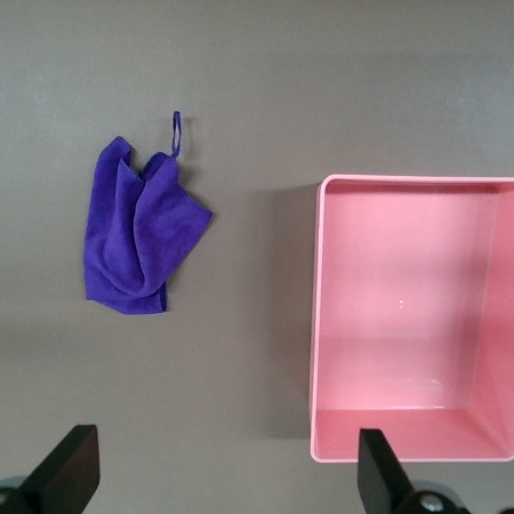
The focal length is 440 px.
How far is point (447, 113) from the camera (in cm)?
51.4
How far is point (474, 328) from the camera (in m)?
0.572
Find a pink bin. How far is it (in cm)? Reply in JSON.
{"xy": [433, 263], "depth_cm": 55.1}
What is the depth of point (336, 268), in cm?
55.0
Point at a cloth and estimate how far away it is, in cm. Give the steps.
Location: (146, 223)
Edges: (90, 203), (208, 222)
Span in pixels = sqrt((208 - 90)^2 + (222 - 203)^2) = 120 px
Real span: about 14.1 cm
Distance from the camera = focal length * real span / span in pixels = 440 * 14.1 / 120 = 51.7 cm
